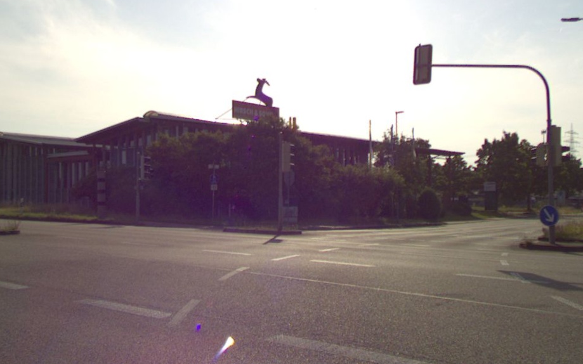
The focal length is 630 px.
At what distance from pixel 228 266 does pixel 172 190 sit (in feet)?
86.4

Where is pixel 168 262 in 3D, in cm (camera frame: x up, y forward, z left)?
(-145, 1166, 230)

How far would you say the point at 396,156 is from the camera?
5608 centimetres

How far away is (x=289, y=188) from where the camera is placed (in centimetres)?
3761

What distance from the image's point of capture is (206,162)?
123 ft

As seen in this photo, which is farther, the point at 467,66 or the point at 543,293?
the point at 467,66

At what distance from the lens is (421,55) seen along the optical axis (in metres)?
21.7

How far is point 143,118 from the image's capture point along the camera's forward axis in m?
54.8

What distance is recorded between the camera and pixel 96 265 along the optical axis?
431 inches

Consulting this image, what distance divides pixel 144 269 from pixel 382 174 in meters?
36.8

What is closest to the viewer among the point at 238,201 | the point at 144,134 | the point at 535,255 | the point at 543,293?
the point at 543,293

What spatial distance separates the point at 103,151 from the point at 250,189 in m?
29.6

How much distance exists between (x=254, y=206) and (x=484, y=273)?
3054cm

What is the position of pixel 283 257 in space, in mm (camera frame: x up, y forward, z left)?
(-1539, 13438, 183)

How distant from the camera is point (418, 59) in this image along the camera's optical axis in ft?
71.3

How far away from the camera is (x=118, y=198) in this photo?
134ft

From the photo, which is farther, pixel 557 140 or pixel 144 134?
pixel 144 134

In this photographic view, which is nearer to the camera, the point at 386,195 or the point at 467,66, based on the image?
the point at 467,66

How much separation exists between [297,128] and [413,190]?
21.3 meters

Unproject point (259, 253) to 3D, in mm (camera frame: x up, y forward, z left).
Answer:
(-1563, 14232, 747)

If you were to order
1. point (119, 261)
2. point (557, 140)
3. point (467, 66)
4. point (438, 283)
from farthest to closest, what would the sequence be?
1. point (467, 66)
2. point (557, 140)
3. point (119, 261)
4. point (438, 283)

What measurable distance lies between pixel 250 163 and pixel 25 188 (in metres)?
42.8

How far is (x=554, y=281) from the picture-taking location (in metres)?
10.3
